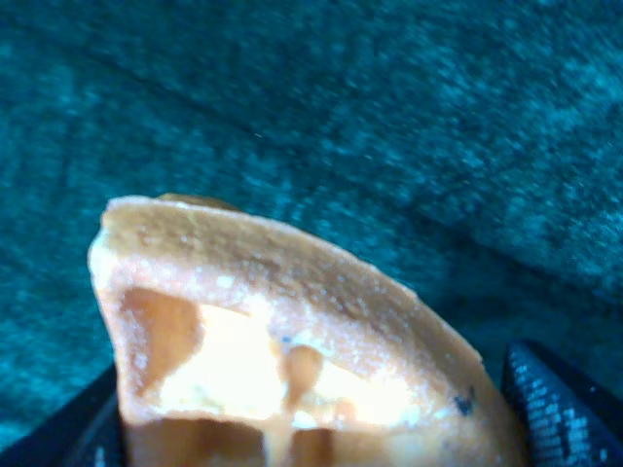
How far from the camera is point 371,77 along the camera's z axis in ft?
0.68

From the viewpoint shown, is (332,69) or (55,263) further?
(55,263)

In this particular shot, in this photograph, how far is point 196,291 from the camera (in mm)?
84

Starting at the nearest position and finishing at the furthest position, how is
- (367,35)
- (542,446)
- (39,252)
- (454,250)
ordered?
(542,446) → (367,35) → (454,250) → (39,252)

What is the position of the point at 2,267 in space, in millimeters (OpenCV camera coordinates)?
(-135, 14, 260)

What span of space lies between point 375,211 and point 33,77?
13.8 centimetres

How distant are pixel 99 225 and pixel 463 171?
5.74 inches

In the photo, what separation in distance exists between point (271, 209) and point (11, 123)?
0.348 feet

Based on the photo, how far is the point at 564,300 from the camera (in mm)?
233

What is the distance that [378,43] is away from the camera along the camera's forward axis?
8.02 inches

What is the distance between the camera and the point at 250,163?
227mm

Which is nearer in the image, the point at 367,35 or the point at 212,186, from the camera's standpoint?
the point at 367,35

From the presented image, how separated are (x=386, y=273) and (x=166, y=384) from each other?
0.517ft

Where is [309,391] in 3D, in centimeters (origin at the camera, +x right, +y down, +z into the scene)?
(-0.1, 2.4, 8.9)

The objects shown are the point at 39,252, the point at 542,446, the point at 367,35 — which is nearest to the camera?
the point at 542,446

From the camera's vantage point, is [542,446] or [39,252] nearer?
[542,446]

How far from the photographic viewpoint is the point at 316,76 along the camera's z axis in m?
0.21

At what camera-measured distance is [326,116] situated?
8.50 inches

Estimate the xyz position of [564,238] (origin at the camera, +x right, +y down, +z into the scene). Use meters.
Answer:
(0.093, 0.002, 0.223)

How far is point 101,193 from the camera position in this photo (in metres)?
0.24

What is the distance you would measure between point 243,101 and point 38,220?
4.07 inches

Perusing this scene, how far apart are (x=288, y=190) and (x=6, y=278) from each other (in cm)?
13.4

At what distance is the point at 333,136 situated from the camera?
0.22 meters
